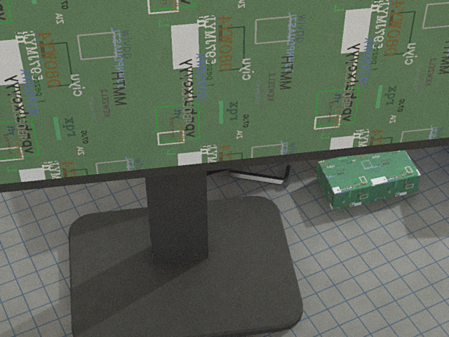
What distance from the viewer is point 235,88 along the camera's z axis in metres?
0.731

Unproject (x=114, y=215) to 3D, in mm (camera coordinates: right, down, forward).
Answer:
(-114, 49, 938)

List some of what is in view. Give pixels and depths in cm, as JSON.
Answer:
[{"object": "hex key", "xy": [264, 177], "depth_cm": 97.9}]

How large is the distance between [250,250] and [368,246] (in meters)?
0.122

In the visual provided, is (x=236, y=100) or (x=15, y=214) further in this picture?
(x=15, y=214)

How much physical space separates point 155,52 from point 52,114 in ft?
0.332

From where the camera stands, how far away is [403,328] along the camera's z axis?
851 mm

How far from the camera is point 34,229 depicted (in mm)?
938

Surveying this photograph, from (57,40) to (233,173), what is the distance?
0.354 m

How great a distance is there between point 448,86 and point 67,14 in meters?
0.326

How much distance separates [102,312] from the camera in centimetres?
85.1

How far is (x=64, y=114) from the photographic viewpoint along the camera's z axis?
725mm

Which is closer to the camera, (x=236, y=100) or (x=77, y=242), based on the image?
(x=236, y=100)

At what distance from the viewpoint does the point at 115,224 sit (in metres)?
0.929

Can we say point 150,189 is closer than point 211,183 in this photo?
Yes

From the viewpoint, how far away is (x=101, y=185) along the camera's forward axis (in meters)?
0.981

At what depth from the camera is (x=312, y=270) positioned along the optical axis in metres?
0.899

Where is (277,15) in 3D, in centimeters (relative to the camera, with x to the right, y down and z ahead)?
(4.0, -11.6, 68.6)
